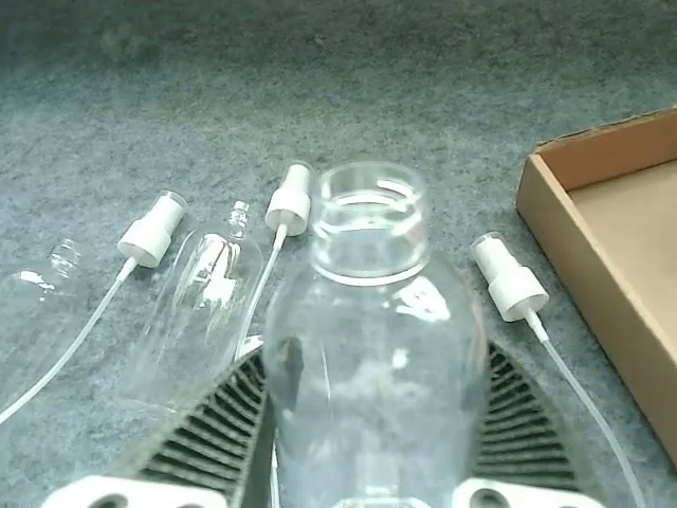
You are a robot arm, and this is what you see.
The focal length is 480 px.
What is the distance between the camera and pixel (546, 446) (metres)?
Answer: 0.090 metres.
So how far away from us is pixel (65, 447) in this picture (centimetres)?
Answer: 21.8 centimetres.
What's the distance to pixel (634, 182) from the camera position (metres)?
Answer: 0.265 metres.
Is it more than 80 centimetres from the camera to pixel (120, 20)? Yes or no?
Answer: No.
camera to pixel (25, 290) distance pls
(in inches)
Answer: 10.4 inches.
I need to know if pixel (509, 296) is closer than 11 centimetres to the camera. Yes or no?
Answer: No.
